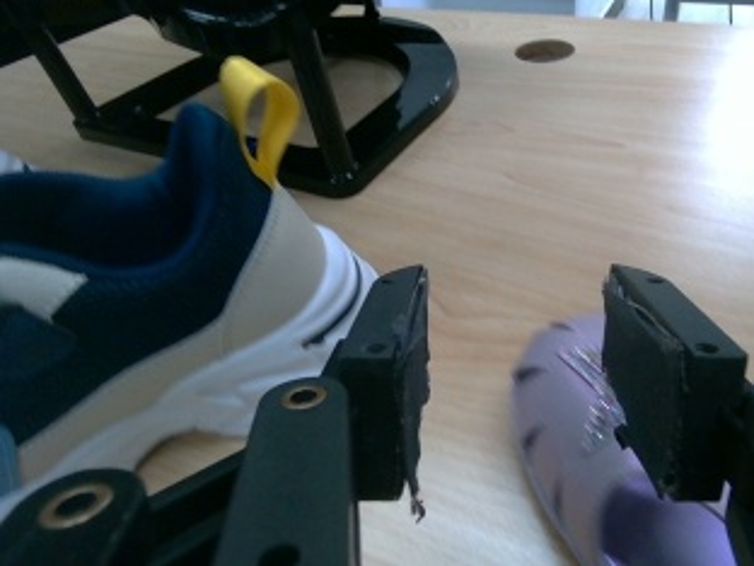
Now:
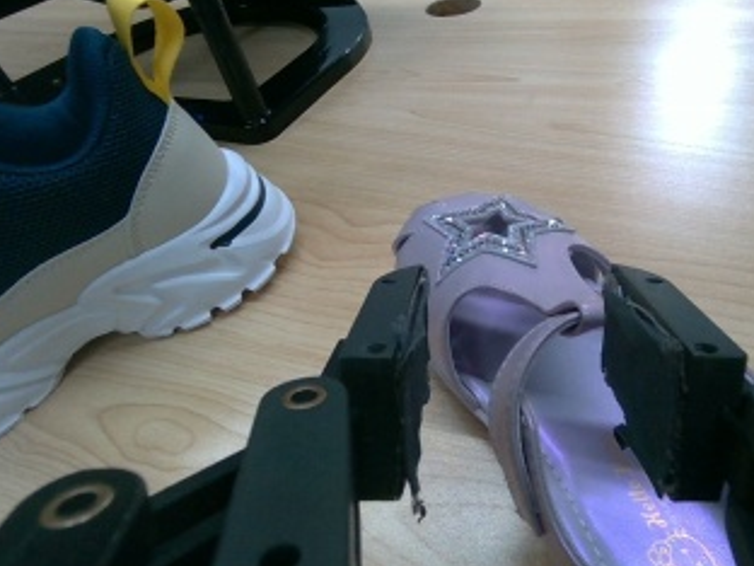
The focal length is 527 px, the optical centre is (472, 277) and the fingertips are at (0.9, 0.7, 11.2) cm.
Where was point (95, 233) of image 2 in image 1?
[184, 335]
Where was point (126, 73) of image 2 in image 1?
[235, 161]
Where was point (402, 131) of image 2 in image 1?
[498, 199]
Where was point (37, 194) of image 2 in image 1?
[130, 300]
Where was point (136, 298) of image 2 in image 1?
[219, 400]
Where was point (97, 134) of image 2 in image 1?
[200, 232]
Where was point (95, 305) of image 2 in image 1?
[175, 408]
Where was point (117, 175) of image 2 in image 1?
[214, 274]
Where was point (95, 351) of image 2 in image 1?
[169, 448]
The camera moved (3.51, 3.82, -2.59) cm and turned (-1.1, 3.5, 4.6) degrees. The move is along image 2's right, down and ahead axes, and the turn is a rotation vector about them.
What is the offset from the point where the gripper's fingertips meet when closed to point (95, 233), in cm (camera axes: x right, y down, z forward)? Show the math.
In image 1: (184, 335)
Lens distortion: small
Without the rotation = (184, 335) rotated by (1.1, -3.5, -4.6) degrees = (147, 352)
Disparity in y = 352 - 233 = 119 px
Pixels from centre = 352 - 277 = 75 px
Depth = (focal length * move down - pixels from centre * move ahead) / disparity = (527 * 3.82 - 75 * (-2.59)) / 119 = (2013.14 - (-194.25)) / 119 = 2207.39 / 119 = 18.5 cm
Right of the camera ≈ -13.4 cm
Down from the camera ≈ -1.6 cm
From the fingertips = (right, down, depth) - fingertips = (-13.4, -1.6, 18.5) - (0.9, 0.7, 11.2) = (-14.3, -2.3, 7.3) cm
Is that point where the fingertips would close? no
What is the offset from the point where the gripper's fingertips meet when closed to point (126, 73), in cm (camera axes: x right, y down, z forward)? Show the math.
In image 1: (235, 161)
Lens distortion: small
Without the rotation = (235, 161) rotated by (1.1, -3.5, -4.6) degrees = (185, 168)
Disparity in y = 168 - 73 = 95 px
Pixels from centre = 168 - 277 = -109 px
Depth = (focal length * move down - pixels from centre * move ahead) / disparity = (527 * 3.82 - (-109) * (-2.59)) / 95 = (2013.14 - 282.31) / 95 = 1730.83 / 95 = 18.2 cm
Right of the camera ≈ -12.1 cm
Down from the camera ≈ -7.1 cm
From the fingertips = (right, down, depth) - fingertips = (-12.1, -7.1, 18.2) - (0.9, 0.7, 11.2) = (-13.0, -7.8, 7.0) cm
Is that point where the fingertips would close? no
